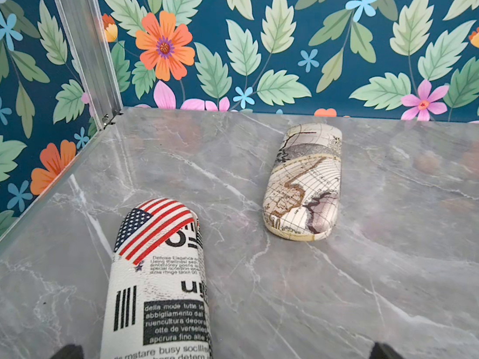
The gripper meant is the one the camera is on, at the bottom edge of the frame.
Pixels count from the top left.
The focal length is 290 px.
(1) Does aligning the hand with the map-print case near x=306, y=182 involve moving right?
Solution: yes
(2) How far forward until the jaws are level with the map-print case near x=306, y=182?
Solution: Close to 15.5 centimeters.
